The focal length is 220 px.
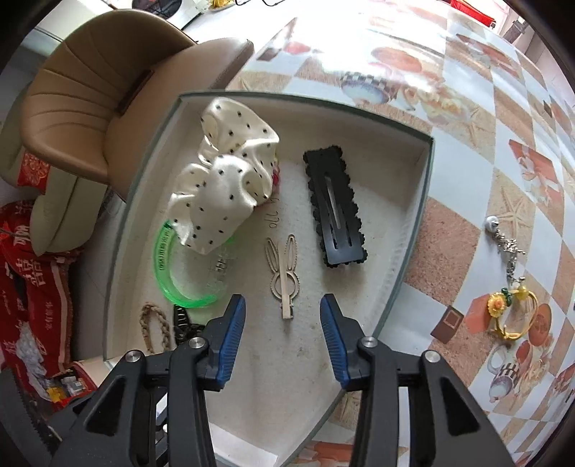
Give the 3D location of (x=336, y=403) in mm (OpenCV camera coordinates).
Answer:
(33, 96, 106)

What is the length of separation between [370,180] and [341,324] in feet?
0.324

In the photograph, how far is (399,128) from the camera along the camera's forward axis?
0.108 meters

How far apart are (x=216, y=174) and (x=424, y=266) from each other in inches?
5.62

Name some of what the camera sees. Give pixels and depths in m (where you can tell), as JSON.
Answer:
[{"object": "black scalloped rectangular clip", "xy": [334, 208], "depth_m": 0.137}, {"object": "tabletop", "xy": [478, 151]}, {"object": "pale rabbit-shaped hair clip", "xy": [284, 273], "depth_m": 0.148}, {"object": "yellow sunflower hoop", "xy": [510, 316]}, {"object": "silver charm chain", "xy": [507, 244]}]

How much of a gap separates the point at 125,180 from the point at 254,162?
444 mm

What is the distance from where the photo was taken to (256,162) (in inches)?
4.64

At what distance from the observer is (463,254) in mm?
120

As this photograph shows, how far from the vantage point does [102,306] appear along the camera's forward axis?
1.003m

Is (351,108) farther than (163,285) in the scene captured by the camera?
No

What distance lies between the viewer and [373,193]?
0.450 ft

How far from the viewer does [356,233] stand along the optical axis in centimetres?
13.1

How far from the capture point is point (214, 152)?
0.135m

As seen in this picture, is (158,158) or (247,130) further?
(158,158)

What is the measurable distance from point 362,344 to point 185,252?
0.492 feet

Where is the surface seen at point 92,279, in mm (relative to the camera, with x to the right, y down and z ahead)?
(-1236, 222, 1042)

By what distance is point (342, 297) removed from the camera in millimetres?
138

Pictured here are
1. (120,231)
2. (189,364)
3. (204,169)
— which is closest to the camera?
(189,364)
